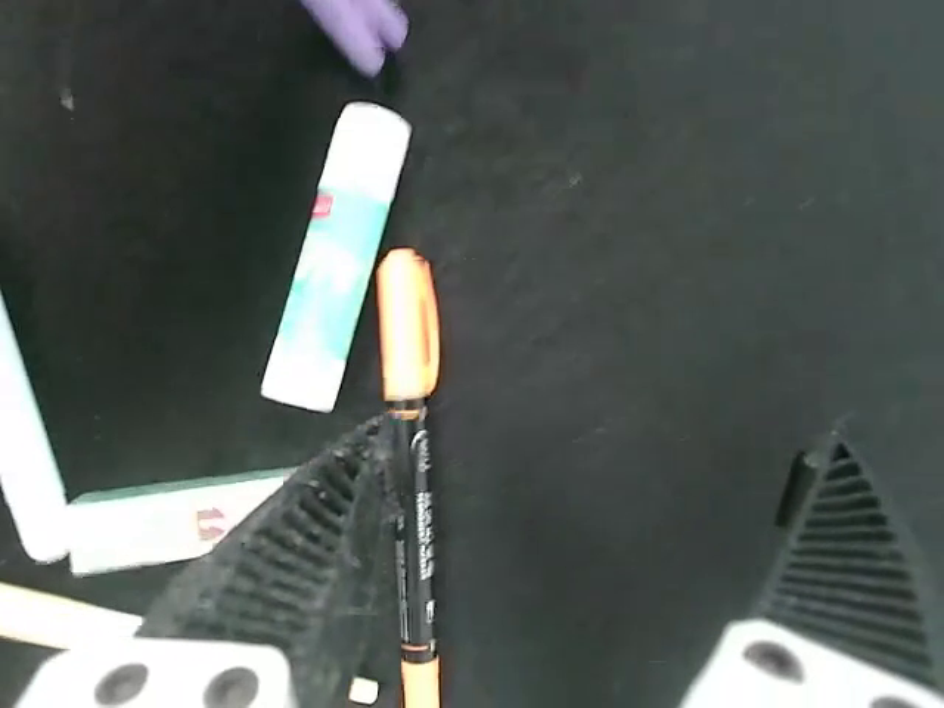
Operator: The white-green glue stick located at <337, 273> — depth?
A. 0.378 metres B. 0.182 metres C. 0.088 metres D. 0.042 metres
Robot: B.
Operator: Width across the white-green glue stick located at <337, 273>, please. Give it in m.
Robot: 0.020 metres.
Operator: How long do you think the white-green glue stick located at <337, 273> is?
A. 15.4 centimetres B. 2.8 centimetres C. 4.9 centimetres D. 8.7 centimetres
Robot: D.
